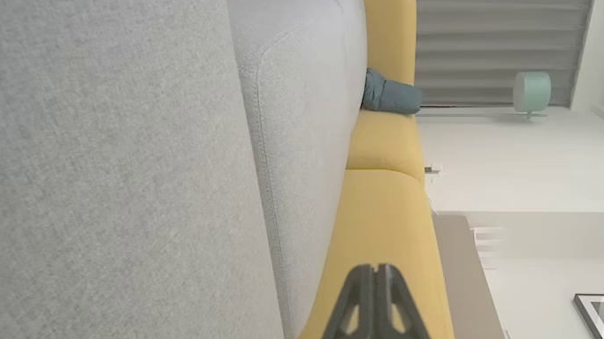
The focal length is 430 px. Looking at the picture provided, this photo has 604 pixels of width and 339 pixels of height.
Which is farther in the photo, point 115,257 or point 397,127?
point 397,127

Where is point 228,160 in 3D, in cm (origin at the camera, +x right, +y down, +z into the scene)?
(-5.7, -0.6, 35.9)

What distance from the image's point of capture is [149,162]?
0.792 ft

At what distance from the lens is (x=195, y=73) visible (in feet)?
1.011

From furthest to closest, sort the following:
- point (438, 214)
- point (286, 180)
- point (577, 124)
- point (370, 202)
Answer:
1. point (577, 124)
2. point (438, 214)
3. point (370, 202)
4. point (286, 180)

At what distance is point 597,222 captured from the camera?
1.911 metres

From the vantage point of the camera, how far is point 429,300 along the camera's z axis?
3.231 ft

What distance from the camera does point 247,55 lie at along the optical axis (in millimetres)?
619

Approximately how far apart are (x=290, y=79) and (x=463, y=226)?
4.796 feet

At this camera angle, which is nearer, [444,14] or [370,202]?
[370,202]

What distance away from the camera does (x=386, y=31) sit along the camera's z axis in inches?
106.51

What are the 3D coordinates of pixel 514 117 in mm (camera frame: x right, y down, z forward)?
(1704, -436, 3382)

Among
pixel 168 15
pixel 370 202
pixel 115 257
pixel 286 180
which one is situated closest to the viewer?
pixel 115 257

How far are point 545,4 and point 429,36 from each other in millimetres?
923

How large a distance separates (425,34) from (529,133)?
1.183m

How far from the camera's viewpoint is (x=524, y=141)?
286.3cm

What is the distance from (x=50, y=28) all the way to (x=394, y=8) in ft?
9.017

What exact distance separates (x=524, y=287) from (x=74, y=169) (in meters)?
2.102

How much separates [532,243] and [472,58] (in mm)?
2027

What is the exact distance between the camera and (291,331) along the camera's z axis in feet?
2.543

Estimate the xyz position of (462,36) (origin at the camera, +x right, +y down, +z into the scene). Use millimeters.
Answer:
(1288, -1080, 3530)

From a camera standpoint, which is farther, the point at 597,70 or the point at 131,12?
the point at 597,70

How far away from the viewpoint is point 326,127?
3.099 feet
